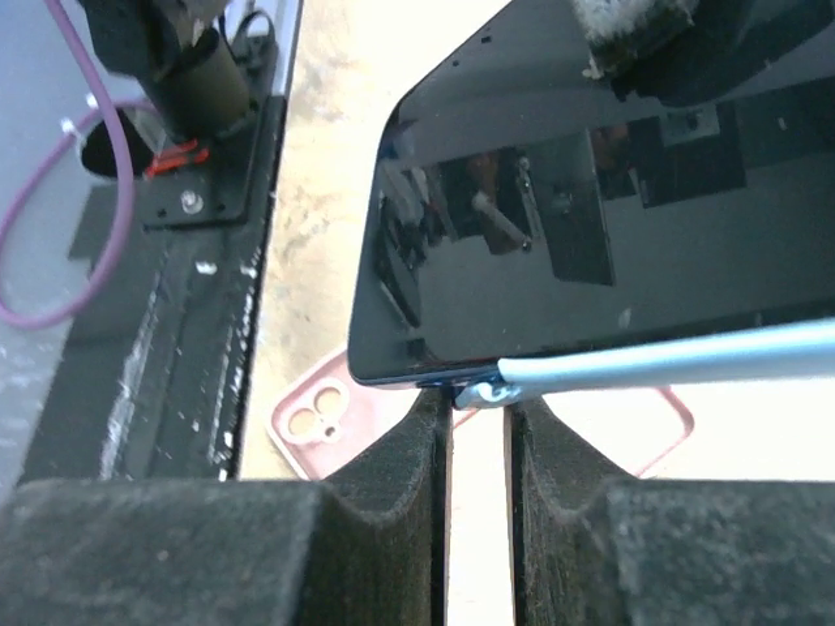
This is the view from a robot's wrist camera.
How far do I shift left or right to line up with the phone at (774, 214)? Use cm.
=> right by 3.4
